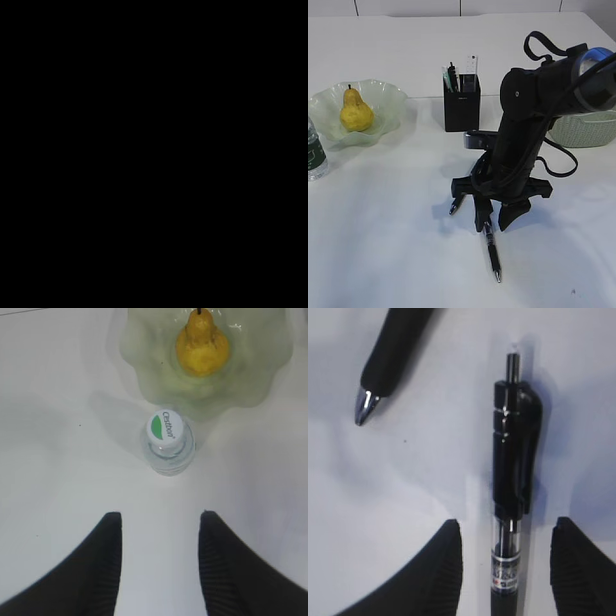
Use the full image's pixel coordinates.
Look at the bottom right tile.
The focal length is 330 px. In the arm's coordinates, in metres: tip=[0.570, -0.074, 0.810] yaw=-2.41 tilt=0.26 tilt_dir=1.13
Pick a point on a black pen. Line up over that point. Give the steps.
Black pen: pixel (509, 499)
Going straight down, the gripper lands at: (505, 526)
Offset right in the picture ≈ 0.001 m
Offset up in the picture ≈ 0.012 m
Picture right, in the arm's axes = (cos(yaw), sin(yaw)) = (cos(-2.41), sin(-2.41)) = (-0.744, -0.668)
Picture up, in the arm's axes = (-sin(yaw), cos(yaw)) = (0.668, -0.744)
Move = offset right × picture right + offset up × picture up = 0.001 × (-0.744, -0.668) + 0.012 × (0.668, -0.744) = (0.007, -0.010) m
Goal = tip + move = (0.570, -0.074) + (0.007, -0.010) = (0.577, -0.084) m
Length of the move = √(0.007² + (-0.010)²) = 0.012 m
Already lined up (within 0.02 m)? 0.012 < 0.02, so yes
